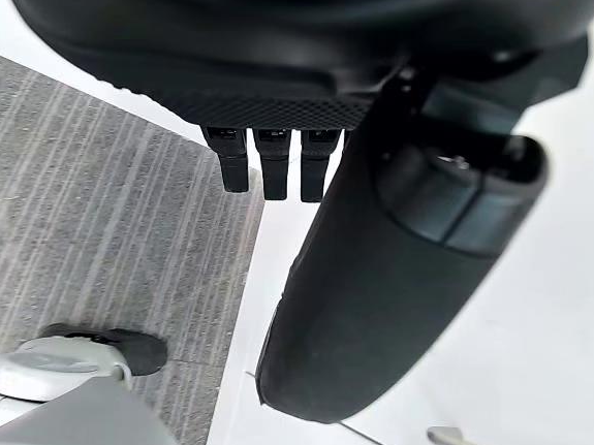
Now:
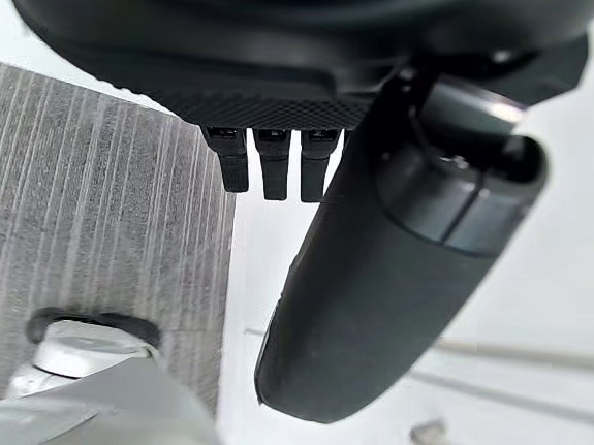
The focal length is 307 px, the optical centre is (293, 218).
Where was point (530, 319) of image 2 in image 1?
[557, 434]
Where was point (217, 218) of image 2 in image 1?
[237, 251]
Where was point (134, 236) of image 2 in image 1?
[156, 260]
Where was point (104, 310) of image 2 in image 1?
[115, 327]
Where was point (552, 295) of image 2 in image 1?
[581, 413]
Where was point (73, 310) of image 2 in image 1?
[85, 324]
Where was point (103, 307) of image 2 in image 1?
[114, 325]
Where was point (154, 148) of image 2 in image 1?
[189, 177]
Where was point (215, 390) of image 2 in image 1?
[206, 430]
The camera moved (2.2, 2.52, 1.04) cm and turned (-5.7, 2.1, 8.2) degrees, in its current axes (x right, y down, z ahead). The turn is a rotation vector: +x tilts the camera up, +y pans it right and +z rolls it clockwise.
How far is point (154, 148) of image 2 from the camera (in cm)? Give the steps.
In image 1: (189, 177)
Lens distortion: small
Corrected for the turn = (189, 177) rotated by (5.7, -2.1, -8.2) degrees = (167, 161)
Shift in x = 167 - 154 = 13 px
Pixels from centre = 167 - 293 = -126 px
Depth = (focal length * move right - pixels from centre * move ahead) / shift = (307 * 2.2 - (-126) * 1.04) / 13 = (675.4 - (-131.04)) / 13 = 806.44 / 13 = 62.0 cm
